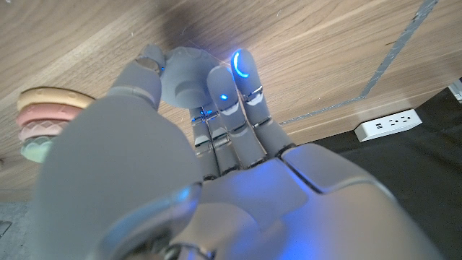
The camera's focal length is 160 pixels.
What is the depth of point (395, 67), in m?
0.284
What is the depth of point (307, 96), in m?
0.320
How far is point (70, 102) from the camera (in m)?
0.203
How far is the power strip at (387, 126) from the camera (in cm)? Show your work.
Physical size ~ 5.4 cm
Edges: (385, 116), (390, 134)
Apparent size = sqrt((390 - 385)**2 + (134 - 116)**2) = 19 px
Depth = focal length * physical size / apparent size = 160 * 5.4 / 19 = 45.5 cm
